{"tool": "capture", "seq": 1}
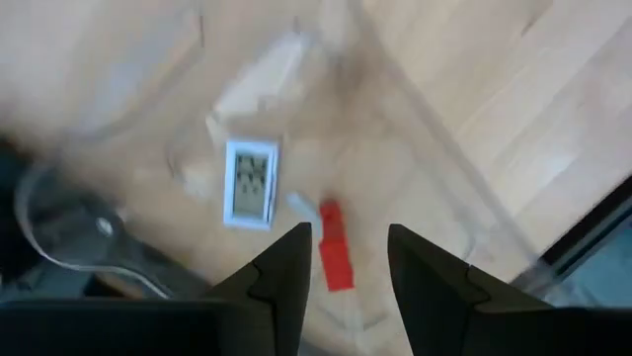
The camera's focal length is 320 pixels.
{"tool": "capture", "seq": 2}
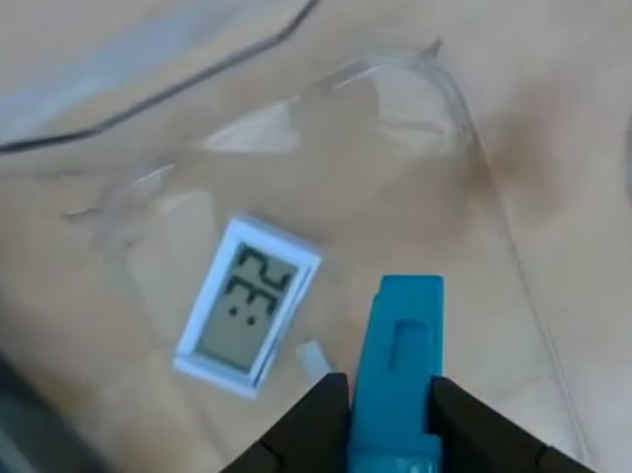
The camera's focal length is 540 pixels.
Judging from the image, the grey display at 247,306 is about 6 cm long.
